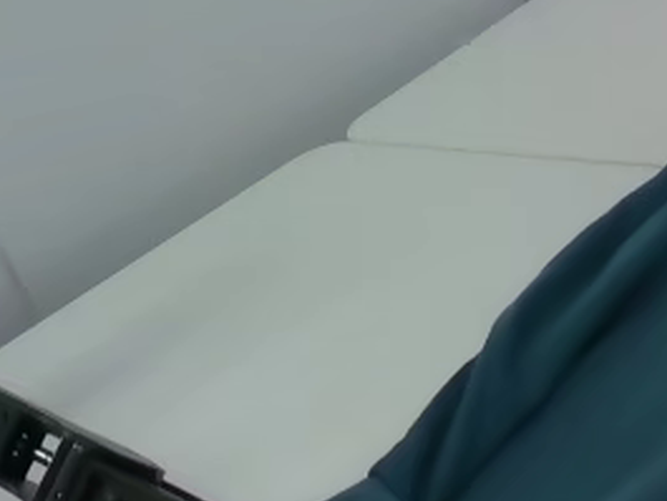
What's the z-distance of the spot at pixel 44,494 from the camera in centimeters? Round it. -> About 47 cm.
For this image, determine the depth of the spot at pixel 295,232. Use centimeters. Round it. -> Estimated at 85 cm.
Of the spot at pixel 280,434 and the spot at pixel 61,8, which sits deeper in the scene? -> the spot at pixel 61,8
